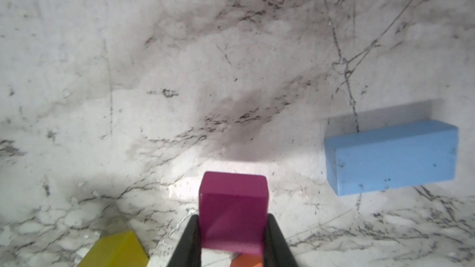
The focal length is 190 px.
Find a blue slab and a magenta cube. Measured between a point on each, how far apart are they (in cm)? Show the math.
Blue slab: pixel (399, 156), depth ≈ 9.9 cm
Magenta cube: pixel (233, 219), depth ≈ 8.3 cm
Offset in the image plane ≈ 9.0 cm
Depth offset = 9.9 - 8.3 = 1.6 cm
Distance = √(offset in the image plane² + depth offset²) = √(9.0² + 1.6²) = 9.1 cm
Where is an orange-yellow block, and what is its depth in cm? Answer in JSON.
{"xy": [246, 266], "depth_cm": 12.9}
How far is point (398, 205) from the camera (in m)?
0.12
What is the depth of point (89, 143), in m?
0.12
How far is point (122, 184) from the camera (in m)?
0.13
